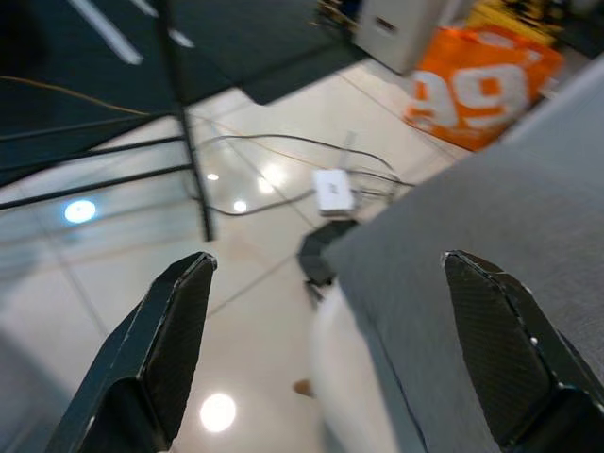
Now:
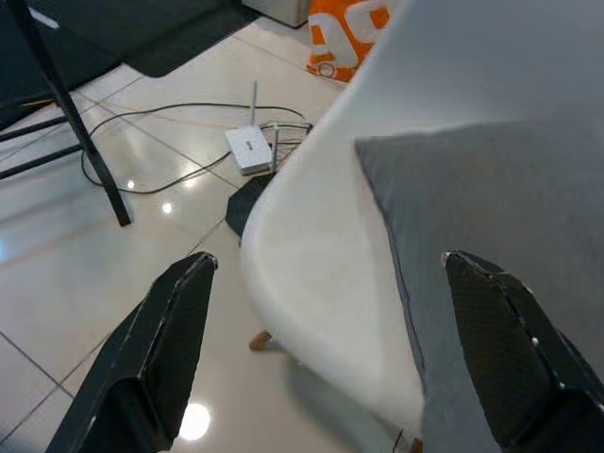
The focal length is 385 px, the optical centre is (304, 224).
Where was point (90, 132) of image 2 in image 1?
[194, 147]
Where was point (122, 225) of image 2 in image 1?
[206, 240]
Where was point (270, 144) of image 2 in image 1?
[353, 191]
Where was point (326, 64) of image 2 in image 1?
[424, 119]
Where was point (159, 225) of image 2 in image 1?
[237, 247]
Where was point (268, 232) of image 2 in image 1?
[341, 315]
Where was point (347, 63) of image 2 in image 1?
[446, 122]
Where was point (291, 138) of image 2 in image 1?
[373, 188]
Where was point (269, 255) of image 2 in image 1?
[338, 337]
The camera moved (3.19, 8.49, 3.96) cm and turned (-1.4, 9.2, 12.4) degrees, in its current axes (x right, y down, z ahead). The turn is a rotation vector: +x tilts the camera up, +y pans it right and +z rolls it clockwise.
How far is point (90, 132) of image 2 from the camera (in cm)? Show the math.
In image 1: (194, 147)
Lens distortion: small
With the camera's turn undone = (194, 147) rotated by (1.4, -9.2, -12.4) degrees = (107, 166)
Parallax in y = 166 - 132 = 34 px
Pixels from centre = 166 - 224 = -58 px
Depth = (focal length * move down - pixels from centre * move ahead) / parallax = (385 * 8.49 - (-58) * 3.96) / 34 = (3268.65 - (-229.68)) / 34 = 3498.33 / 34 = 102.9 cm
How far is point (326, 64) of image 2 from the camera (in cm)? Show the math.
In image 1: (424, 119)
Lens distortion: small
With the camera's turn undone = (424, 119) rotated by (1.4, -9.2, -12.4) degrees = (335, 96)
Parallax in y = 96 - 64 = 32 px
Pixels from centre = 96 - 224 = -128 px
Depth = (focal length * move down - pixels from centre * move ahead) / parallax = (385 * 8.49 - (-128) * 3.96) / 32 = (3268.65 - (-506.88)) / 32 = 3775.53 / 32 = 118.0 cm
